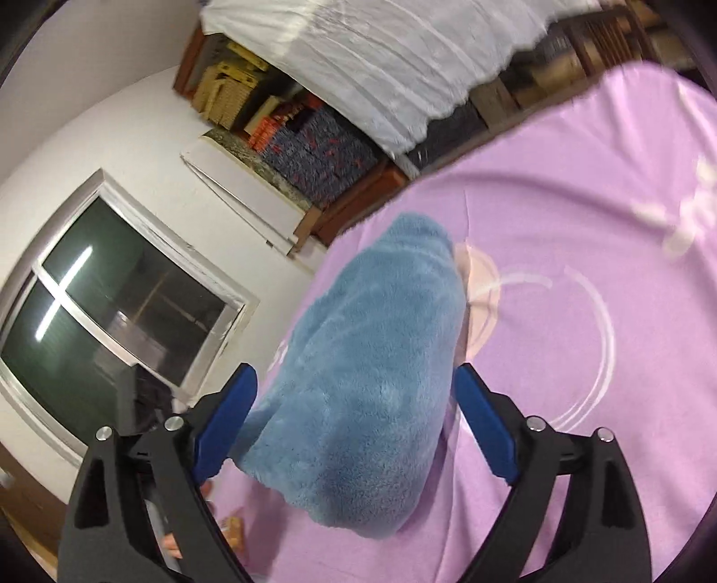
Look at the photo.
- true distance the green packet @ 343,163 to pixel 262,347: Not in this picture
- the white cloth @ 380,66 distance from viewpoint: 705 millimeters
